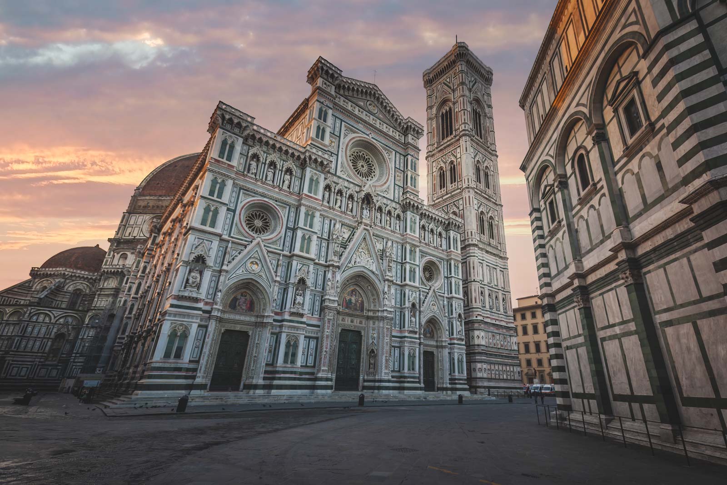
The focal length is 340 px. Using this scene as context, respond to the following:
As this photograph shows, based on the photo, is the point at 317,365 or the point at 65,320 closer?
the point at 317,365

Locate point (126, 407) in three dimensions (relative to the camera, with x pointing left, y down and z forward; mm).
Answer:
(10638, 7385, 15125)

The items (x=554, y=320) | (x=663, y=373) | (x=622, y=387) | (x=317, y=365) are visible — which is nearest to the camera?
(x=663, y=373)

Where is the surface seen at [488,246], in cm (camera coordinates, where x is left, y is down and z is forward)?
(-1490, 49, 4009)

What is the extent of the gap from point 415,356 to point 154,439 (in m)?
21.6

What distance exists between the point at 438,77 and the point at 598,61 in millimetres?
46887

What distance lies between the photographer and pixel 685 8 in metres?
7.00

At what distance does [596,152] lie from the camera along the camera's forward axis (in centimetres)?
987

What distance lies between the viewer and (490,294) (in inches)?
1480

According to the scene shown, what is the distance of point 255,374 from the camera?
19359mm

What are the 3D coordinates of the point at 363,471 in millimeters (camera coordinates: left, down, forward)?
(-4, 3607, 5316)

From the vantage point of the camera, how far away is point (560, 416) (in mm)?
11172

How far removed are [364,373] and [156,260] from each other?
21200 mm

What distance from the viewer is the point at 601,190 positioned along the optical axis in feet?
31.6

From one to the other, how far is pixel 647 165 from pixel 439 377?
2537 centimetres

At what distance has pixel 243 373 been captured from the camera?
19453mm

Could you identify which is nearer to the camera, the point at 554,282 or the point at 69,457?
the point at 69,457

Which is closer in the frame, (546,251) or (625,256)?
(625,256)

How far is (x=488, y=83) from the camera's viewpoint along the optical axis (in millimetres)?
51625

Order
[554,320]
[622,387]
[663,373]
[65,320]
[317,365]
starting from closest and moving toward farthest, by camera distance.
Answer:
[663,373], [622,387], [554,320], [317,365], [65,320]

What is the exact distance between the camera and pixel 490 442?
8.15 m

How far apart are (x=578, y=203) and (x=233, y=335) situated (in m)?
18.3

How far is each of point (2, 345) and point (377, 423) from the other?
150 ft
